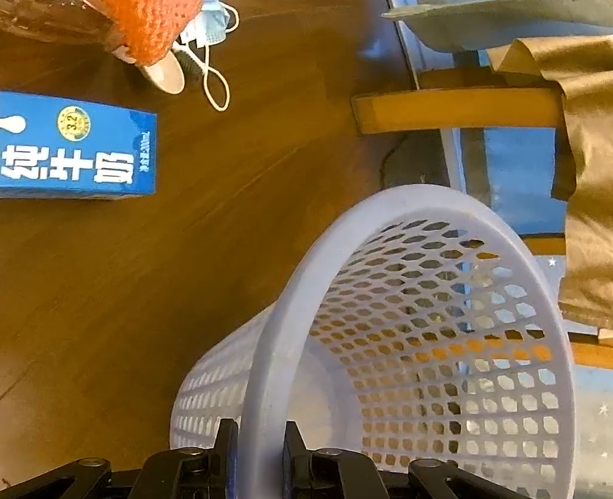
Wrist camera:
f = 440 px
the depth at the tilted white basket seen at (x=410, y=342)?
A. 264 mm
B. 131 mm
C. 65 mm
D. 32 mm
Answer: A
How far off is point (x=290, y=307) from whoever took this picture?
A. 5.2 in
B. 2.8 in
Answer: A
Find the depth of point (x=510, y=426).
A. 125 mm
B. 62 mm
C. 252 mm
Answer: C
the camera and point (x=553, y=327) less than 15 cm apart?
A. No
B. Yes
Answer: A
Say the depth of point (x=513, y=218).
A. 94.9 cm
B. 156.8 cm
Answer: A
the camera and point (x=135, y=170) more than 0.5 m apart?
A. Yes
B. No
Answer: B
